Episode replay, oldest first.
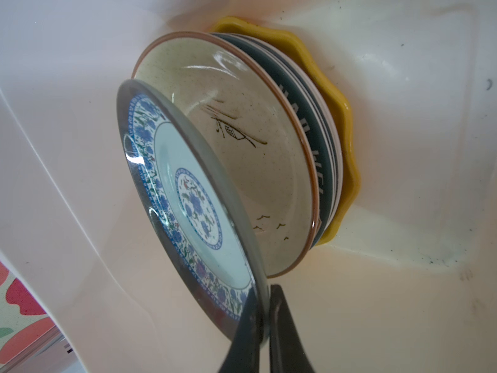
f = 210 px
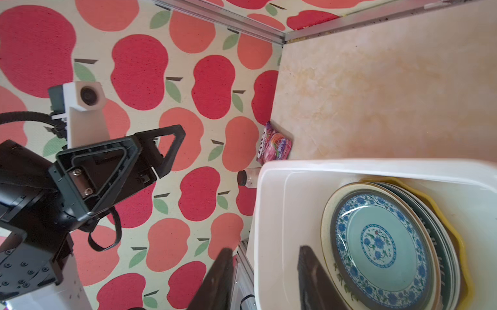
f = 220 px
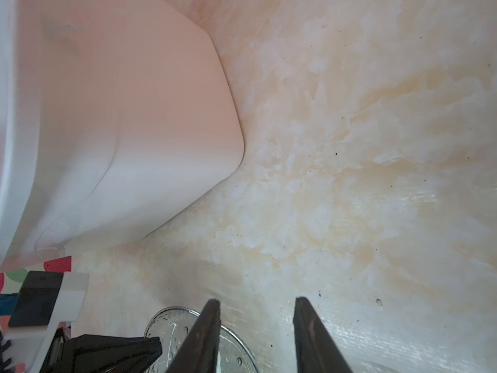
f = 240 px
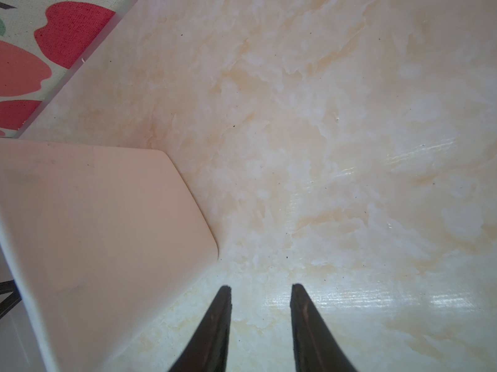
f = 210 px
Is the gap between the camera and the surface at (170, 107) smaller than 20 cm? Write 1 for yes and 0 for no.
0
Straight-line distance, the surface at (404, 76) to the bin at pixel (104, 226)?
Roughly 28.6 cm
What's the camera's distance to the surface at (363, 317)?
Roughly 21.1 cm
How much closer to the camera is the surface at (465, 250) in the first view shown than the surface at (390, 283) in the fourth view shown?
6.2 cm
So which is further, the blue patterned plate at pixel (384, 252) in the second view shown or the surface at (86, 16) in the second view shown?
The surface at (86, 16) in the second view shown
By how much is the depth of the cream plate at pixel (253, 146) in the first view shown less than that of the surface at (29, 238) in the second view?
10.5 cm
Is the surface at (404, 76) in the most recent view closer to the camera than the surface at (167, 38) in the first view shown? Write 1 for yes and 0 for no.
0
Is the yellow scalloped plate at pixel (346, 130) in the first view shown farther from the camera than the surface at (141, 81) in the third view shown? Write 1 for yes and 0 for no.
0
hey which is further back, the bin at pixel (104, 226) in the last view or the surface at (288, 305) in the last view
The surface at (288, 305) in the last view
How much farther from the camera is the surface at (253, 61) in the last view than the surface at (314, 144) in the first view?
11.1 cm
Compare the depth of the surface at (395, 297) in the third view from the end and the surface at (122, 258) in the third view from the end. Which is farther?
The surface at (122, 258) in the third view from the end
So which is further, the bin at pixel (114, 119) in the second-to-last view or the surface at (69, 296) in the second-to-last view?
The surface at (69, 296) in the second-to-last view
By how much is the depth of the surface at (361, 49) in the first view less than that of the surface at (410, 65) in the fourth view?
4.6 cm
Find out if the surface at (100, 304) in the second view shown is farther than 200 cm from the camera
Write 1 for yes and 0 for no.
0
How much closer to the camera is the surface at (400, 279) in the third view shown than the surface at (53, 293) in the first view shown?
2.5 cm
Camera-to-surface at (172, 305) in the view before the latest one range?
Roughly 33.1 cm
